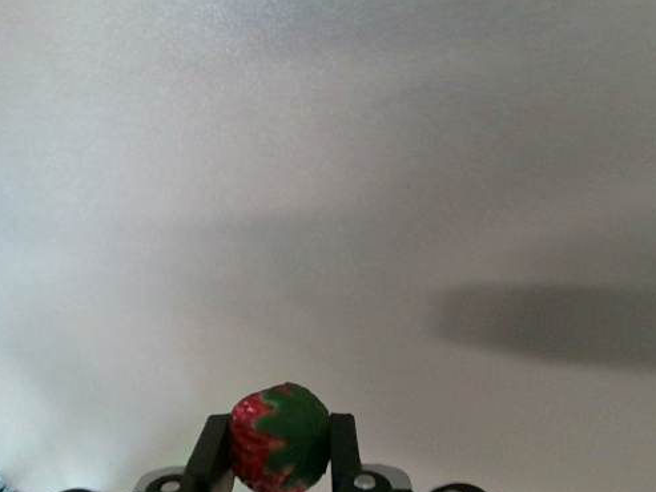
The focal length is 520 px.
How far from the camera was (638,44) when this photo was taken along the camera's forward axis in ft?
0.395

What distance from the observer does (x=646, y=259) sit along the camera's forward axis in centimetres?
14.5

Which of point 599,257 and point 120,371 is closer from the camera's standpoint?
point 599,257

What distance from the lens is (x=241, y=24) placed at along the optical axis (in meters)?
0.171

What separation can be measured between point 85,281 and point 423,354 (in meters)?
0.240

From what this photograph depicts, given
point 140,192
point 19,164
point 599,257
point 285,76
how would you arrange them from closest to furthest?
point 599,257 → point 285,76 → point 140,192 → point 19,164

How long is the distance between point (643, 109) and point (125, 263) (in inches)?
10.39

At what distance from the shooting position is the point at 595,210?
5.73 inches

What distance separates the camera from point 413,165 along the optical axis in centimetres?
16.7

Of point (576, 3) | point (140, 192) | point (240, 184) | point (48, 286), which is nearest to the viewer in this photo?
point (576, 3)

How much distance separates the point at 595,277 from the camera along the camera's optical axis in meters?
0.156

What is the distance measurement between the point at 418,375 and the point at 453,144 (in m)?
0.107

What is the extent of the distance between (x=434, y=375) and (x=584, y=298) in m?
0.075

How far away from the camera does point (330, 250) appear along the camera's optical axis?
0.206m

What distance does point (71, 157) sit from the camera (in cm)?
26.7

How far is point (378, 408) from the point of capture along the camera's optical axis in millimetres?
247

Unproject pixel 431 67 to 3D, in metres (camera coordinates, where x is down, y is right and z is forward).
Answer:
(-0.051, 0.029, 0.147)

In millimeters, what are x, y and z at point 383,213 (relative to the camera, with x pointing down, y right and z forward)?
(-11, 20, 184)

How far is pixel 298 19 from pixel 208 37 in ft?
0.128

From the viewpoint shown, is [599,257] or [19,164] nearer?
[599,257]

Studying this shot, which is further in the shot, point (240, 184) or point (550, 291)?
point (240, 184)

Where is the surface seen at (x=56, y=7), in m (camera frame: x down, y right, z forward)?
(-0.099, -0.113, 0.211)

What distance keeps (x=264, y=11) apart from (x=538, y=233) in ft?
0.362
